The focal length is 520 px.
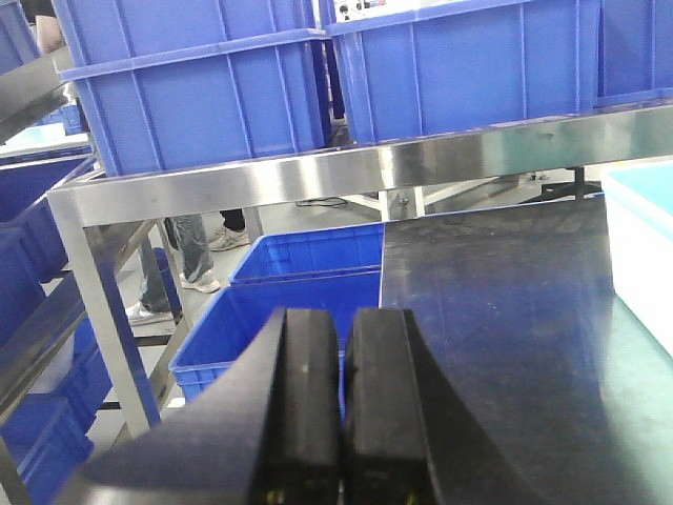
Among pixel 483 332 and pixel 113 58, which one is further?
pixel 113 58

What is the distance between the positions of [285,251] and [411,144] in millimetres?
887

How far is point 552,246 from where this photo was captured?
21.28 inches

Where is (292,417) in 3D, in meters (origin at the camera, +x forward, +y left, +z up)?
(0.086, 0.005, -0.031)

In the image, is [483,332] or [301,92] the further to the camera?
[301,92]

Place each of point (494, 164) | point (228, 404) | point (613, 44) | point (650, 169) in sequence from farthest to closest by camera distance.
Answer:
point (613, 44) → point (494, 164) → point (650, 169) → point (228, 404)

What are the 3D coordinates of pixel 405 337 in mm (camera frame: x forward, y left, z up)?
(102, -16, -22)

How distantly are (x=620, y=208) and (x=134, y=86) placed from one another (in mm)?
598

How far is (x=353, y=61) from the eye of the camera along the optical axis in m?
0.688

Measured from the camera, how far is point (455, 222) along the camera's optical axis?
650 millimetres

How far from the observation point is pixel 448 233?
0.618 meters

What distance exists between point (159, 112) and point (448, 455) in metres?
0.714

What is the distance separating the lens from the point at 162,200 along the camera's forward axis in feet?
2.302

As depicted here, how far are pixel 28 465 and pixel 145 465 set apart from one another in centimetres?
120.3

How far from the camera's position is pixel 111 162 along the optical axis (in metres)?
0.746

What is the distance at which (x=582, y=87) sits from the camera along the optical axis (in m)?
0.672

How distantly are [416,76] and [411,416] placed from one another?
2.153 ft

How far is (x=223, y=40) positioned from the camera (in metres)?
0.679

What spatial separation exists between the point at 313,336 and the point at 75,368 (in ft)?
4.386

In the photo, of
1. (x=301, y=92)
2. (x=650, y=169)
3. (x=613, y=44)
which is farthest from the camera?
(x=613, y=44)

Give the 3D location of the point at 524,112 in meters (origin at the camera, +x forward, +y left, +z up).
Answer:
(0.686, -0.260, 0.151)

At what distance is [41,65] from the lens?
3.528 ft
